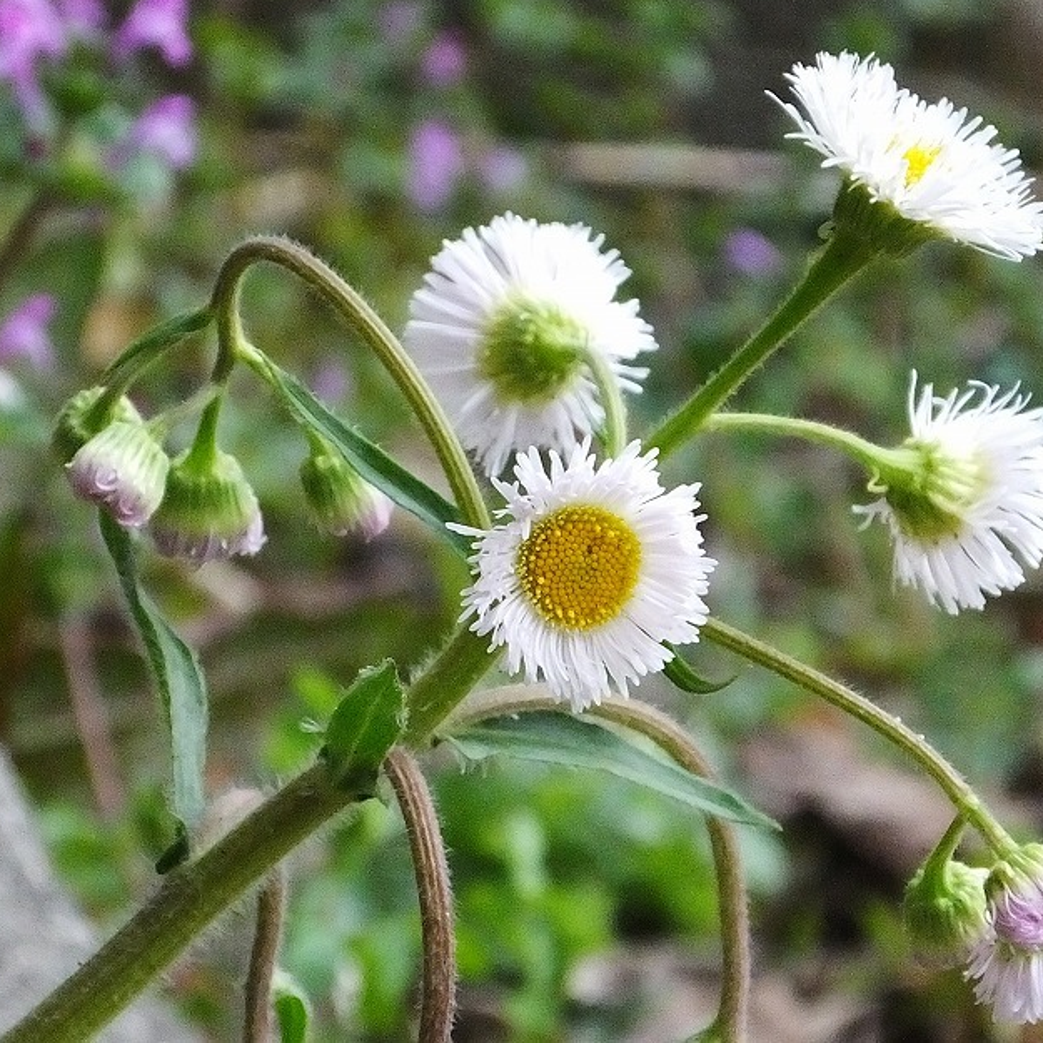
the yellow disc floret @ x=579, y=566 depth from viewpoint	8.5 inches
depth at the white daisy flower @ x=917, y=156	8.9 inches
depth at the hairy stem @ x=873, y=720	8.8 inches
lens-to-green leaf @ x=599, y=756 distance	8.9 inches
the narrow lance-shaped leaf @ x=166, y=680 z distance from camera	9.0 inches
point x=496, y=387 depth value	9.2 inches
